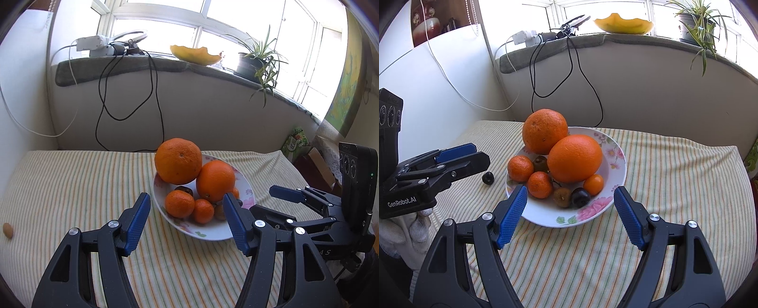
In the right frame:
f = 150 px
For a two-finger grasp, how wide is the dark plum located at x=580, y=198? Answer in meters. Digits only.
0.022
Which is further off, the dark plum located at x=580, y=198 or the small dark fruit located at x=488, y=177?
small dark fruit
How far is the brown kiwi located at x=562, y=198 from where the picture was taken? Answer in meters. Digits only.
0.169
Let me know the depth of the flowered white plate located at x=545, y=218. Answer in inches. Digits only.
6.0
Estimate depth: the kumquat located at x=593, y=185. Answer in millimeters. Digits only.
173
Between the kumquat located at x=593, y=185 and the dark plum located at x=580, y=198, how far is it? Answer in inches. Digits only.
1.0
